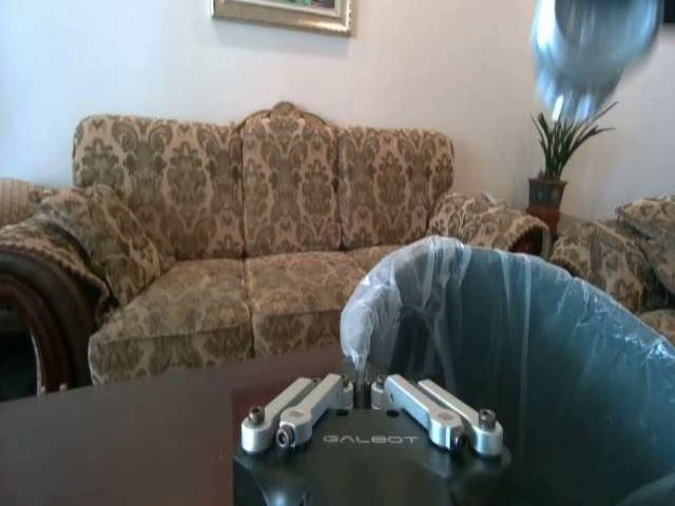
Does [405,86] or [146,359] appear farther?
[405,86]

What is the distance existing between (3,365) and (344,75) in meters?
1.940

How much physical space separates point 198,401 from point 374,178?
1.451 meters

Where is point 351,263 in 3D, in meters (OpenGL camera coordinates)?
(0.054, -0.039, -1.775)

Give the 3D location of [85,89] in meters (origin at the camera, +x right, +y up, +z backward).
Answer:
(-1.343, 0.644, -1.797)

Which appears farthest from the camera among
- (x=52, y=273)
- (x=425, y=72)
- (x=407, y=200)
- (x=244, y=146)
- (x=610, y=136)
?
(x=610, y=136)

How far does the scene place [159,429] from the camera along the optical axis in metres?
0.733

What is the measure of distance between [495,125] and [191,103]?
214.4 centimetres

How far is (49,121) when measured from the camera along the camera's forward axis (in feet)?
5.815

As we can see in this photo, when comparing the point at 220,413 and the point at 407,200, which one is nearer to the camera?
the point at 220,413

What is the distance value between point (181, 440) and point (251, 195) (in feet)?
4.123

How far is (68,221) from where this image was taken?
1244 mm

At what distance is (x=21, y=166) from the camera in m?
1.771

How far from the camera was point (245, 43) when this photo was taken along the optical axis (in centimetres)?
200.1

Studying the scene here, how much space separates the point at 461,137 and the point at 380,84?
2.334ft

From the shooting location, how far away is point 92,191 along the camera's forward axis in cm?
138.7

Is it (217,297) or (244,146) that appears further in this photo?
(244,146)

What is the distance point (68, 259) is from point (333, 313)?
0.951 metres

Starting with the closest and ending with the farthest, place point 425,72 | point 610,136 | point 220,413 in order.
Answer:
1. point 220,413
2. point 425,72
3. point 610,136

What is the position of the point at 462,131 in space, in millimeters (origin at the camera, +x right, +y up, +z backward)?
(899, 676, -2540)

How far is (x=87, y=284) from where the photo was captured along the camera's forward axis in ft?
3.979

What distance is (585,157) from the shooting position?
2.967m

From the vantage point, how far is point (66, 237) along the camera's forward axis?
1.236m
